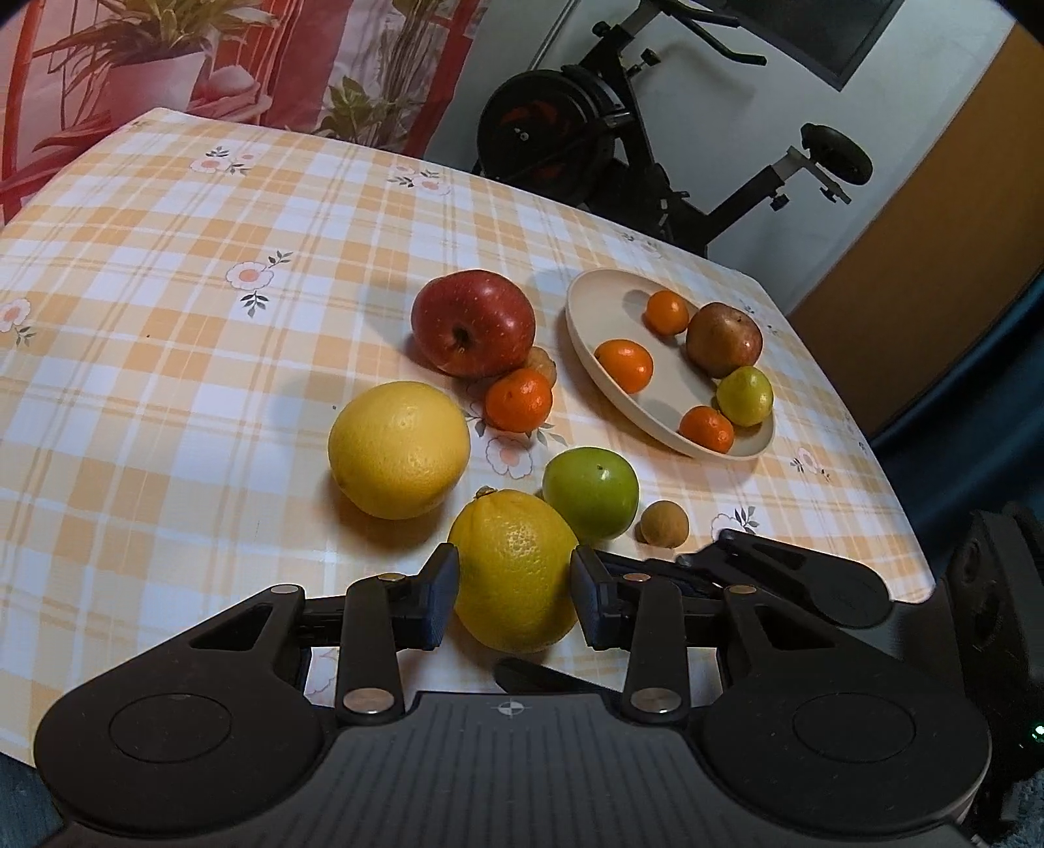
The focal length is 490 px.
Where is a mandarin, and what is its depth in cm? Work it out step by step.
Position in the image: (519, 400)
Endpoints: (484, 400), (552, 400)
Size in pixels = 552 - 484 = 68 px
Actual size ≈ 3.6 cm
Distance from the camera = focal length × actual size / size in pixels = 490 × 3.6 / 68 = 25.9 cm
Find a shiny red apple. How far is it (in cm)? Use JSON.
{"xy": [474, 323], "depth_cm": 24.2}
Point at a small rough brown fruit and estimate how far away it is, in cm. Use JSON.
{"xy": [663, 524], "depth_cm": 24.8}
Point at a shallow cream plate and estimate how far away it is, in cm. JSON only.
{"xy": [588, 314], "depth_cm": 35.7}
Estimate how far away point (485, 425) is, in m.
0.27
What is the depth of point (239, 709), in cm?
5.3
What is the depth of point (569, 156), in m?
1.23
